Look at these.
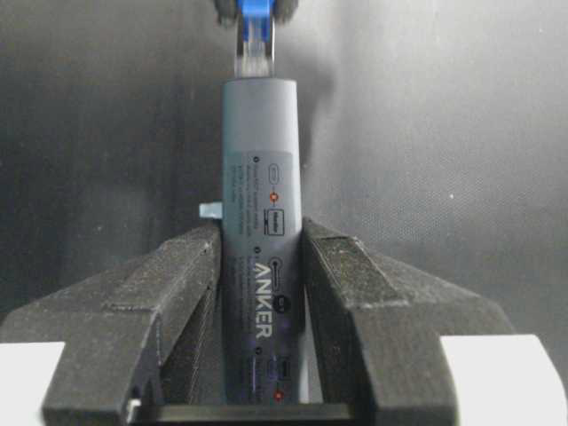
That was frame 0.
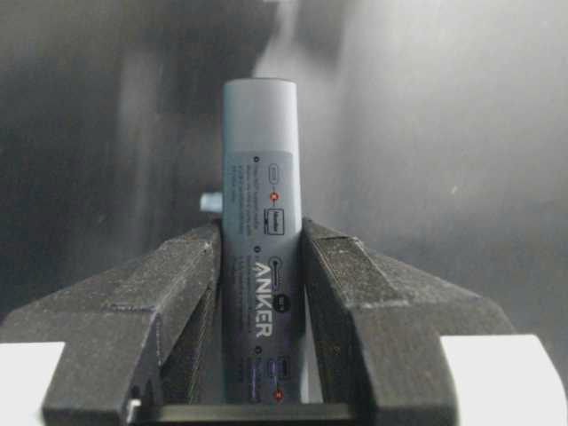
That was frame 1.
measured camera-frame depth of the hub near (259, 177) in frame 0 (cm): 14.7
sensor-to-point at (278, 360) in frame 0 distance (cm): 13.9
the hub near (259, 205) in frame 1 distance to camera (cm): 14.6
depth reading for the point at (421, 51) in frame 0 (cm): 21.3
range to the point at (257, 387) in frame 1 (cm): 13.9
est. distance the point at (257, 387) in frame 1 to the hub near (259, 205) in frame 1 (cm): 4.5
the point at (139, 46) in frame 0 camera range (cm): 19.9
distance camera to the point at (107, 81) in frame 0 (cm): 19.6
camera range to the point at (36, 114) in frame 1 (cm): 18.5
